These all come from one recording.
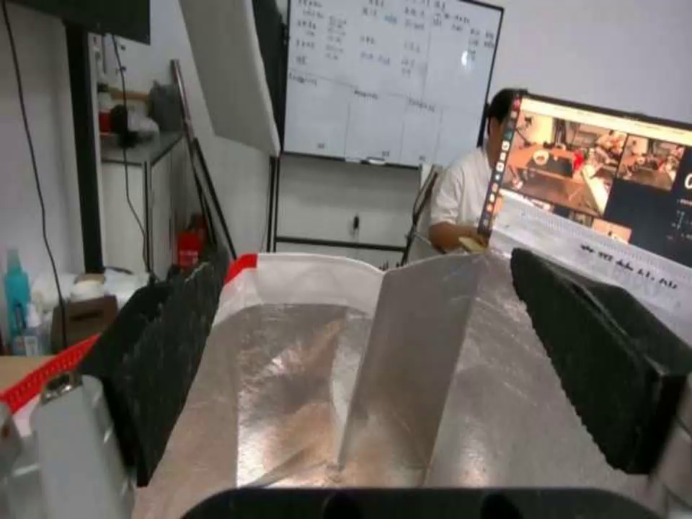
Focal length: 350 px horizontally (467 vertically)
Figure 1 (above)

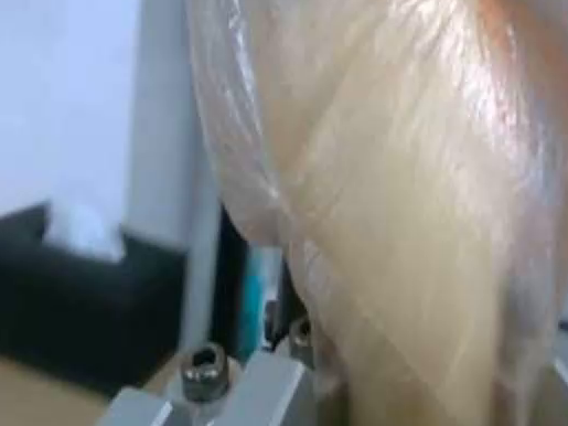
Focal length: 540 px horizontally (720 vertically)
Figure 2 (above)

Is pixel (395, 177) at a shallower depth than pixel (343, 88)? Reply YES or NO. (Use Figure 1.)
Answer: NO
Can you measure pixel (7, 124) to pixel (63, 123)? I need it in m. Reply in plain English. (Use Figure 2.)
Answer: Somewhere around 0.08 m.
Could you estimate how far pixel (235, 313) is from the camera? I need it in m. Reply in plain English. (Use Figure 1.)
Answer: About 0.25 m from the camera.
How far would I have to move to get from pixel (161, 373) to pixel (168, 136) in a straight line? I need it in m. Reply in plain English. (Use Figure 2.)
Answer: Straight line: 0.26 m.
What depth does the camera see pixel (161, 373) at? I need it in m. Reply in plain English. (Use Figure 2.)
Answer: About 0.61 m.
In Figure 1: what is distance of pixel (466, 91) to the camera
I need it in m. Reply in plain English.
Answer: Roughly 2.83 m from the viewpoint.
